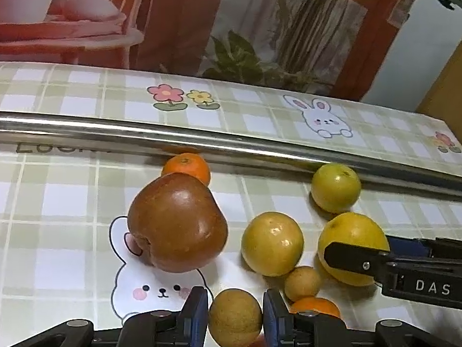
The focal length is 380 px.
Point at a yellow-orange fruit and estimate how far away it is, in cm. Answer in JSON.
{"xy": [272, 243], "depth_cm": 26.7}
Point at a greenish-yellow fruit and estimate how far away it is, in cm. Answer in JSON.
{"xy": [336, 187], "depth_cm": 33.6}
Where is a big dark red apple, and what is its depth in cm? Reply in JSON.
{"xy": [179, 236], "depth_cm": 23.5}
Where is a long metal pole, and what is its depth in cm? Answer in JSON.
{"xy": [189, 141], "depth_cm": 33.0}
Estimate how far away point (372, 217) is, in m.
0.38
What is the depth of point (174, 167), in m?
0.30
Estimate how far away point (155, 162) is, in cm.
33.5
